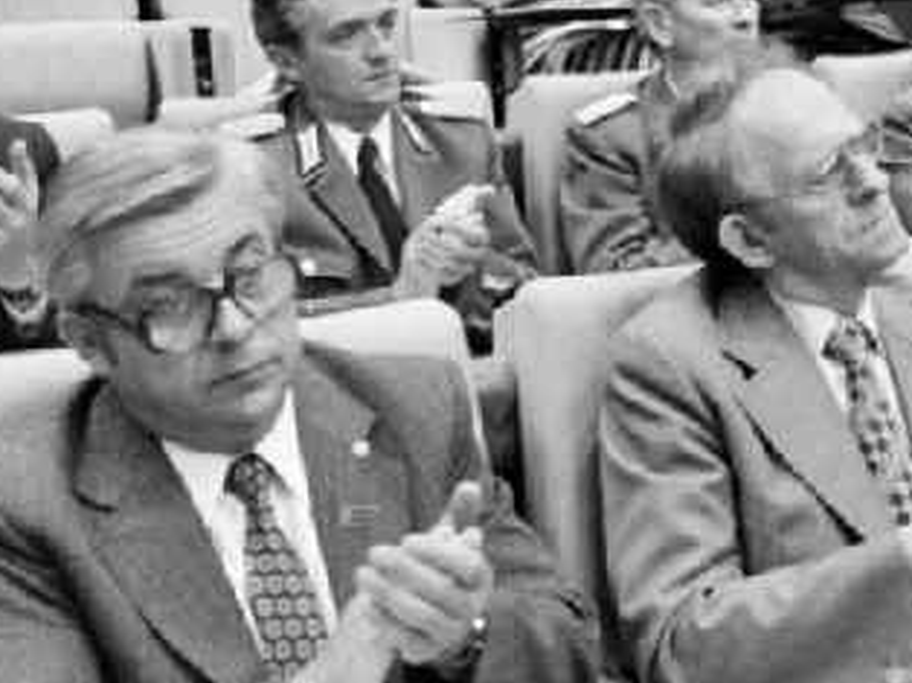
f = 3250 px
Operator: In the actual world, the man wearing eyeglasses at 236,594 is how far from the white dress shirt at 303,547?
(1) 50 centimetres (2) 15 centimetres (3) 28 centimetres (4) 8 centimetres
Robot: 4
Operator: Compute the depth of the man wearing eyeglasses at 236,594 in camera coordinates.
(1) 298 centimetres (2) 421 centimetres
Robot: 1
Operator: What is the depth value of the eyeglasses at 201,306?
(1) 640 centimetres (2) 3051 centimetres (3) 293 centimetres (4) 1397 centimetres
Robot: 3
